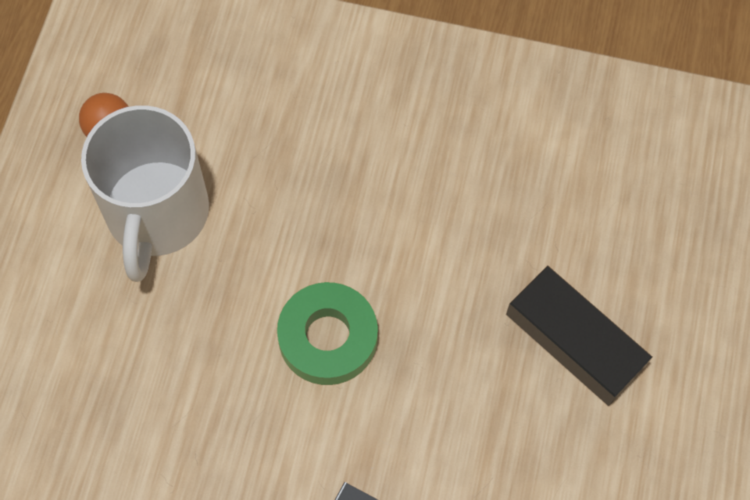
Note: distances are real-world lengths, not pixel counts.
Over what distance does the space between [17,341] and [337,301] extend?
0.23 m

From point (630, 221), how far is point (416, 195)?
164 mm

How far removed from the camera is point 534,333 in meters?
0.92

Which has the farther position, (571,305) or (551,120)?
(551,120)

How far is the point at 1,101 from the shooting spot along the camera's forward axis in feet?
6.54

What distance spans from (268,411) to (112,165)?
21.7 centimetres

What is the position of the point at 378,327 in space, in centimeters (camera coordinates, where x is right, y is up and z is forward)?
(0.3, -5.7, 93.2)

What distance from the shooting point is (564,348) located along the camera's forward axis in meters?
0.90

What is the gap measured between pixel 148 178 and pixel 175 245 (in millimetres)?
63

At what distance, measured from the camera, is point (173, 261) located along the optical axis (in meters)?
0.95

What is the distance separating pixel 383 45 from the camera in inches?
40.25

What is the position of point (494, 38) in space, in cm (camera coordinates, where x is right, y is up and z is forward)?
(9.6, 17.0, 102.6)

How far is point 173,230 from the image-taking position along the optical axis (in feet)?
3.02

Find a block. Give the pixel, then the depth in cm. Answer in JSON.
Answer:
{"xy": [578, 335], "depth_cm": 90.4}

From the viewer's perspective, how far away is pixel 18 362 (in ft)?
3.02

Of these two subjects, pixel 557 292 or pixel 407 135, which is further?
pixel 407 135

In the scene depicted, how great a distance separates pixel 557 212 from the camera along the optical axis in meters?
0.97
